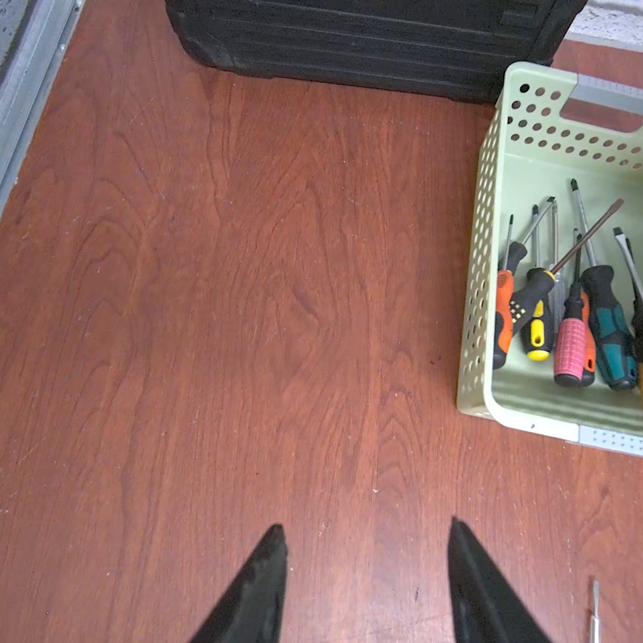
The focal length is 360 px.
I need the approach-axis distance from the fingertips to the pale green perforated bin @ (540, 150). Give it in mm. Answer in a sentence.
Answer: The approach-axis offset between the TCP and the pale green perforated bin @ (540, 150) is 369 mm.
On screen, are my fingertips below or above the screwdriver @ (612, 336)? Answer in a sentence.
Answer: In the 2D image, the fingertips are below the screwdriver @ (612, 336).
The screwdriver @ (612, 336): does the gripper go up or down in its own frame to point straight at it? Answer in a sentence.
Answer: In the gripper frame, the vertical direction toward the screwdriver @ (612, 336) is down.
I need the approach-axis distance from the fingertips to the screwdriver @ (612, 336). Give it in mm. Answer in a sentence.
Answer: The approach-axis offset between the TCP and the screwdriver @ (612, 336) is 218 mm.
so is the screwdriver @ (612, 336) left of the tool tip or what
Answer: no
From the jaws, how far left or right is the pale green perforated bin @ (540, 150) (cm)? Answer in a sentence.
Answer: For the fingers to line up with the pale green perforated bin @ (540, 150), the hand should shift 18.4 cm to the right.
